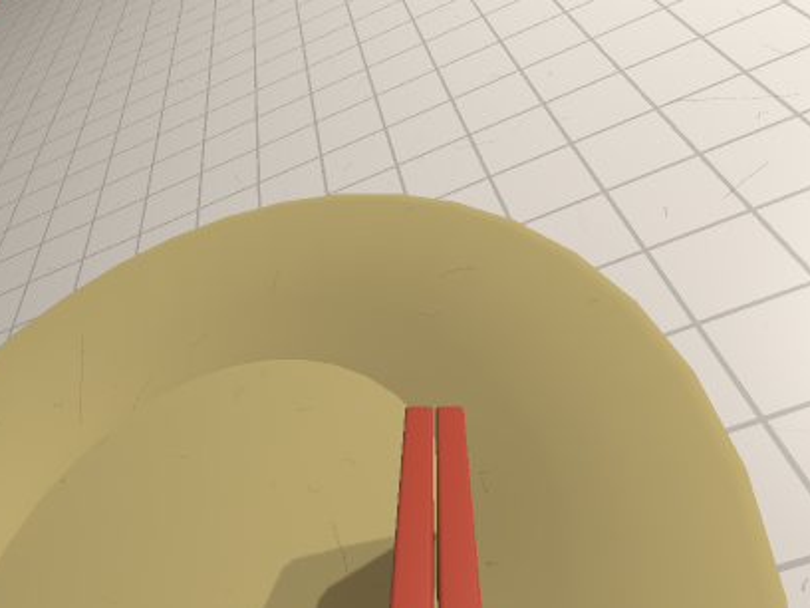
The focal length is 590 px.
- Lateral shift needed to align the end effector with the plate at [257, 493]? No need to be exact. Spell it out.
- left forty-three millimetres
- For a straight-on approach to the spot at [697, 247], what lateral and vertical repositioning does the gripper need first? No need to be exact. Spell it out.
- right sixty-six millimetres and up twenty-seven millimetres
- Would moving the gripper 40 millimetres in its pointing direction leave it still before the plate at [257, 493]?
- no
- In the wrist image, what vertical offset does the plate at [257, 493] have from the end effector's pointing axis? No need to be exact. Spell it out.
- down twenty-five millimetres
